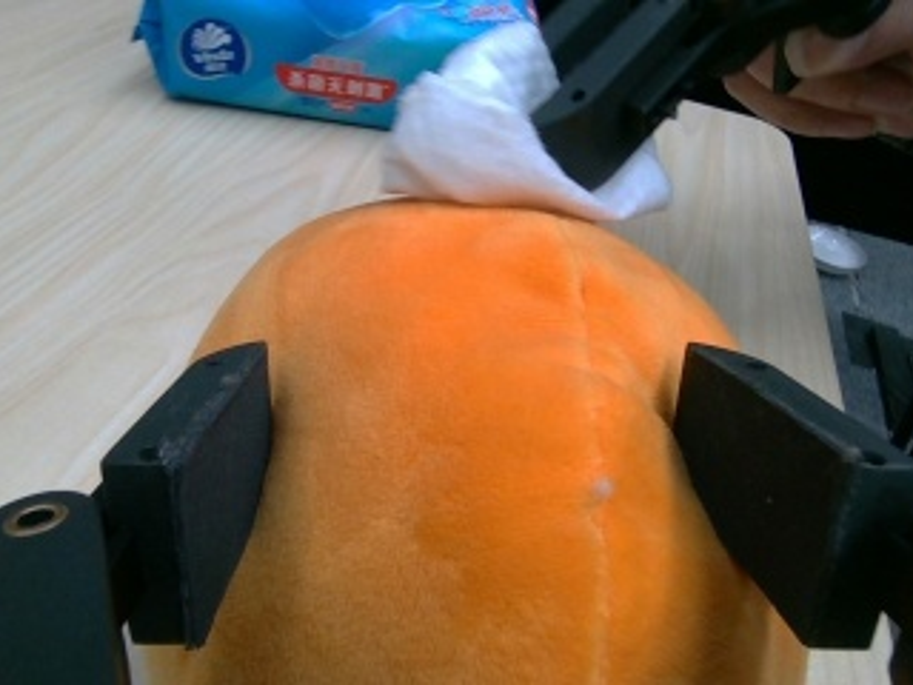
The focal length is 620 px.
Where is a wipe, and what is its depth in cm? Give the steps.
Location: (463, 155)
Endpoints: (522, 204), (543, 43)
Span in the image = √((543 - 522)² + (204 - 43)²) = 162 px
Actual span ≈ 3.2 cm
Depth = focal length · actual span / span in the image = 620 · 3.2 / 162 = 12.2 cm
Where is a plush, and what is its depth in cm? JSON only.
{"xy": [483, 549], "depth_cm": 7.3}
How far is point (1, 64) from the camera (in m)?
0.336
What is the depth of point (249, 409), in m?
0.081
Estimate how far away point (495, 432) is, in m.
0.080
